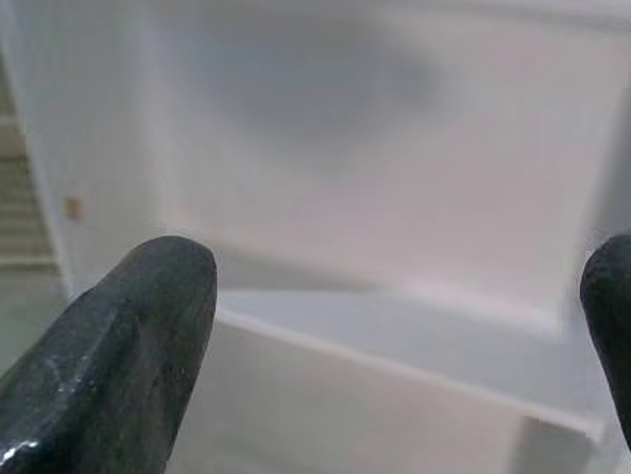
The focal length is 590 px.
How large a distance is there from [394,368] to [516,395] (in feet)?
0.224

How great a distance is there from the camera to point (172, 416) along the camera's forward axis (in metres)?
0.086

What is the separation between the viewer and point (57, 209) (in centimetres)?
37.3

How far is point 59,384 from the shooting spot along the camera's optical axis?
6.1 cm

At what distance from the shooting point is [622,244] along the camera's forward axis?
0.301 ft

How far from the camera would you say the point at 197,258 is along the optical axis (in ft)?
0.321

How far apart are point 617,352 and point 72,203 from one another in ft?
1.125

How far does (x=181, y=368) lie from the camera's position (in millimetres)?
88

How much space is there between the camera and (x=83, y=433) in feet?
0.194

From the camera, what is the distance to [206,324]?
0.101m

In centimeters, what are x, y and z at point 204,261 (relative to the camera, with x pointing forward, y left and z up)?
(10.1, 1.9, -0.4)

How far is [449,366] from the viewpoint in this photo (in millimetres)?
315

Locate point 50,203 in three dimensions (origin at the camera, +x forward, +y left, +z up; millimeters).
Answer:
(372, 163, 21)

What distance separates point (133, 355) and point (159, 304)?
1.2cm

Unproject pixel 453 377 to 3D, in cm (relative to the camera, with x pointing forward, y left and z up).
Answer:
(31.6, -7.6, -7.7)
